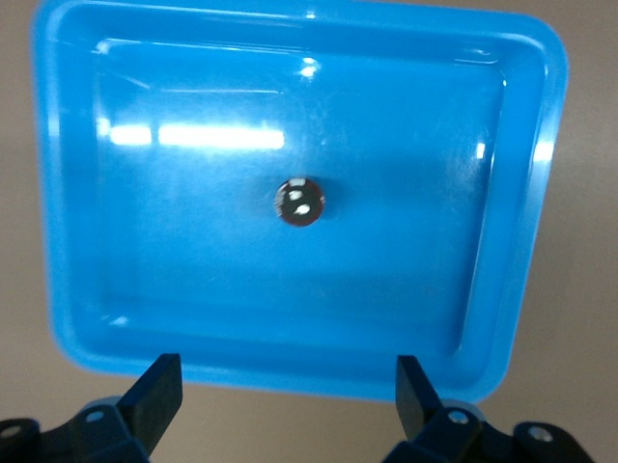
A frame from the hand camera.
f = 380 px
Between the capacitor seen at x=300, y=202 and the point at x=172, y=317, the one lying at greater depth is the point at x=172, y=317.
Along the camera's viewing axis, the tray seen at x=175, y=251 is 287 millimetres out.
Measured from the camera, the point at x=299, y=78 is 259 millimetres away.
From the viewpoint of this photo, the point at x=182, y=178 is 275 millimetres away.
The range from the camera to the point at x=321, y=79 is 259 millimetres.
